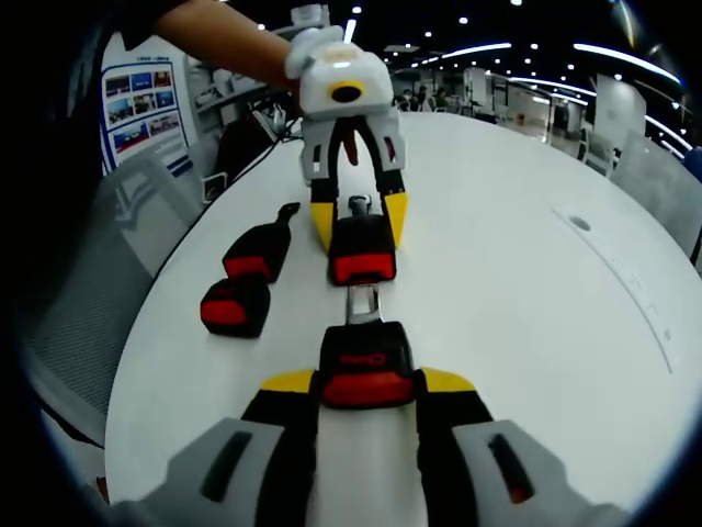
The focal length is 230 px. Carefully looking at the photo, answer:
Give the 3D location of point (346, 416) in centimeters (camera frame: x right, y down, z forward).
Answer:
(-0.7, 8.3, 11.0)

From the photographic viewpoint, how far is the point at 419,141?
54.9cm

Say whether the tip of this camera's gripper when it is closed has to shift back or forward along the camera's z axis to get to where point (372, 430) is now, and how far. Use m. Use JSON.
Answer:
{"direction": "back", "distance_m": 0.023}

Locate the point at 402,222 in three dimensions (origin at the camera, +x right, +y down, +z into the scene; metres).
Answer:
(0.038, -0.041, 0.199)

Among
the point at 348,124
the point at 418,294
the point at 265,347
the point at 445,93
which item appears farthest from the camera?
the point at 445,93

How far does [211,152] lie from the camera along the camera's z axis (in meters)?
1.861

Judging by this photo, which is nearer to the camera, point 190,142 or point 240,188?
point 240,188

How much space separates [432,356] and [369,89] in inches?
7.31

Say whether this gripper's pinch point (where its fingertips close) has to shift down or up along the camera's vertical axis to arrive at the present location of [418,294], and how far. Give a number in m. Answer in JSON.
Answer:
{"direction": "up", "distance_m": 0.042}

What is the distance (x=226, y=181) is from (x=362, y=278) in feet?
5.888

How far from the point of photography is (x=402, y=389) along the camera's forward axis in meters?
0.099

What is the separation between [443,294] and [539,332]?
0.273ft

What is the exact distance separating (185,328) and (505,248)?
0.317 m

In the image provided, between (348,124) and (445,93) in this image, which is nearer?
(348,124)

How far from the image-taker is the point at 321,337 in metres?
0.152

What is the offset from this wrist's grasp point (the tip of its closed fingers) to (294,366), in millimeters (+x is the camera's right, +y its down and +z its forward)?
(-46, 2, 12)

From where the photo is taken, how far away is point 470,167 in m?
0.373

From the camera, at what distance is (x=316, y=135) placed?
179 mm

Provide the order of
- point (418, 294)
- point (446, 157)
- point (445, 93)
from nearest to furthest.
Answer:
point (418, 294), point (446, 157), point (445, 93)

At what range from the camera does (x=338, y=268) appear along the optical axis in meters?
0.172

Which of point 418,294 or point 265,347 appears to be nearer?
point 265,347

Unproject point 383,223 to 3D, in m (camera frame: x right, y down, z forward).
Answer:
(0.021, -0.039, 0.196)

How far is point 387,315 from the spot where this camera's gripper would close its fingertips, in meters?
0.048

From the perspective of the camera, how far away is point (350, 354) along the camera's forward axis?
0.371ft

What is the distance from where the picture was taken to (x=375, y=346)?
0.381ft

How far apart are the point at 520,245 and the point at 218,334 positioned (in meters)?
0.296

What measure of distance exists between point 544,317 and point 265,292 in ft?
0.730
